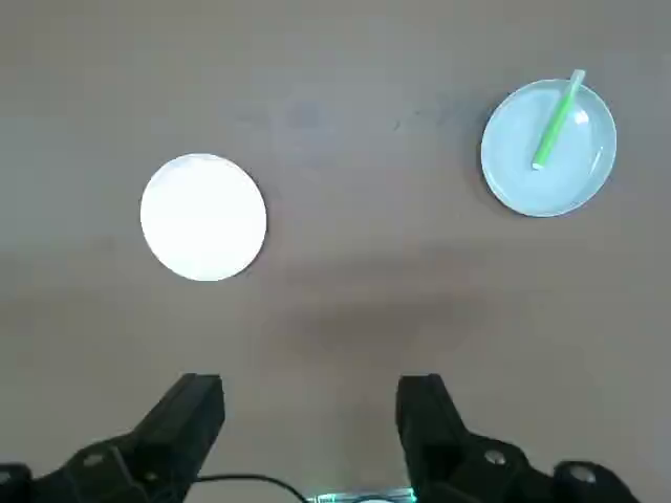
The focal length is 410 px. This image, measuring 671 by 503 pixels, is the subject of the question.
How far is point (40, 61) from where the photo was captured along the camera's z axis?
22.37 inches

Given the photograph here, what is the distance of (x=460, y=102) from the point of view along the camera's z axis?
564 millimetres

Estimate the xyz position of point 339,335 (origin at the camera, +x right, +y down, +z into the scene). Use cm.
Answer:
(0.1, 12.4, 62.9)

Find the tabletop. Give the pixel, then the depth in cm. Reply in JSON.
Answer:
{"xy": [337, 324], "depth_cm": 62.6}

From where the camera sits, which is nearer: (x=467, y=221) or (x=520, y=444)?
(x=467, y=221)

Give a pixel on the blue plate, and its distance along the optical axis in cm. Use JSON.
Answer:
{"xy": [514, 158], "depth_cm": 57.0}

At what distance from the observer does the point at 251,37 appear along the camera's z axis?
556 millimetres

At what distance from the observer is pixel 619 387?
24.89 inches

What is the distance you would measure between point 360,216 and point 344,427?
34.3 centimetres

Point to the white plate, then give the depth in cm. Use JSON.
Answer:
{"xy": [203, 216], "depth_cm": 59.9}

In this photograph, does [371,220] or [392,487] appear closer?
[371,220]

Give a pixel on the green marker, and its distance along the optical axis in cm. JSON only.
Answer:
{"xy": [559, 119], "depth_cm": 54.6}

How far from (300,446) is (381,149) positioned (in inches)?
19.34

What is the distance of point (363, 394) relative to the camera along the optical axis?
646 mm

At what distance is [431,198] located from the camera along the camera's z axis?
0.588 meters

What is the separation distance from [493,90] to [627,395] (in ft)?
1.695

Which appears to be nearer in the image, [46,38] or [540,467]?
[46,38]

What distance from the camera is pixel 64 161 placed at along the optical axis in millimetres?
593

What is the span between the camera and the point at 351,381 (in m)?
0.642

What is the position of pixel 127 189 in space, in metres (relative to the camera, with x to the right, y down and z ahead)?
(-0.313, -0.099, 0.598)

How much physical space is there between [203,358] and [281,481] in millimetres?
250
